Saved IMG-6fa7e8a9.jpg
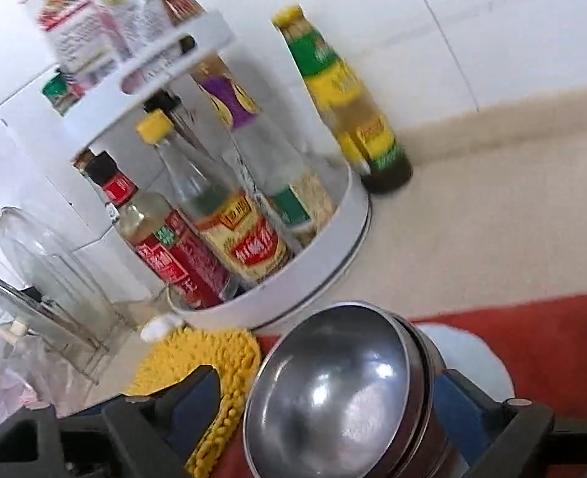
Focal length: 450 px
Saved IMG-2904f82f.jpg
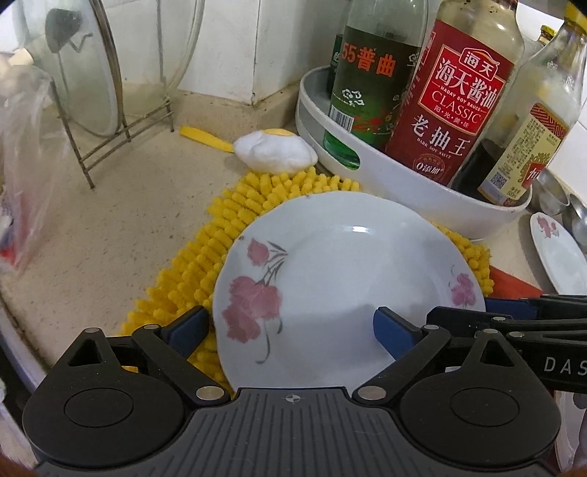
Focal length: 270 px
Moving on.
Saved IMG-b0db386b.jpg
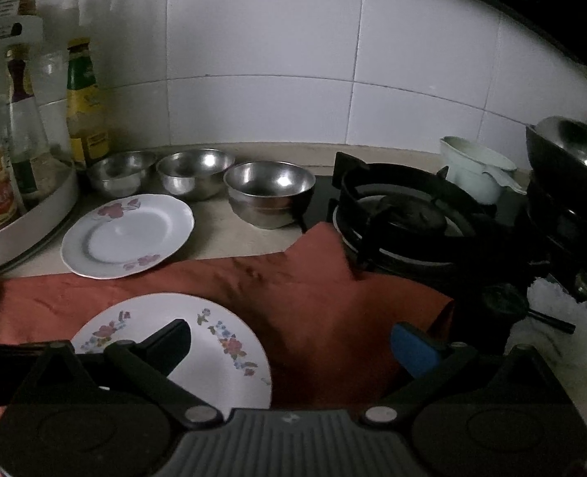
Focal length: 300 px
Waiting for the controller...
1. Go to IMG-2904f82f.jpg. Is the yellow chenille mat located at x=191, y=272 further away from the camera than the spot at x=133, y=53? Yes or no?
No.
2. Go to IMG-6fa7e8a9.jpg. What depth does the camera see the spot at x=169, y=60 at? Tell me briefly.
Looks like 41.5 cm.
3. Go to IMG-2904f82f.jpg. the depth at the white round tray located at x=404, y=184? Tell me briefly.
18.6 cm.
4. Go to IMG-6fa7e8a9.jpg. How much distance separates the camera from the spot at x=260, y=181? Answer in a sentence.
The camera is 47.5 cm from the spot at x=260, y=181.
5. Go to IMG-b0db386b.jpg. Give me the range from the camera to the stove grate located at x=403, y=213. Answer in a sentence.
I'd estimate 38.3 cm.
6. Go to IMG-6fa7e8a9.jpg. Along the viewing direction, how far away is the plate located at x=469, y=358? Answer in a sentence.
I'd say 29.6 cm.
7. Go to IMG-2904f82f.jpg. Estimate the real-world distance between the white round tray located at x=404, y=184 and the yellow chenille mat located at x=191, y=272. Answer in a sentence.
It comes to 15.9 cm.
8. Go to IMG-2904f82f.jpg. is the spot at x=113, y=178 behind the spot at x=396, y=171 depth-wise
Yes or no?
Yes.
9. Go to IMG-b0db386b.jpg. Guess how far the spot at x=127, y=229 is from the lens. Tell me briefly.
34.7 cm from the camera.
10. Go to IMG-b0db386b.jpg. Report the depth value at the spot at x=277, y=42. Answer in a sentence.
I'd estimate 43.7 cm.
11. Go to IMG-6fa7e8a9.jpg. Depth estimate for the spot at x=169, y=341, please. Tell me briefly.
Depth: 58.6 cm.
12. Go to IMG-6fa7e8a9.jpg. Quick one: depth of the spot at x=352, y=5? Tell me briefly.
Roughly 50.4 cm.
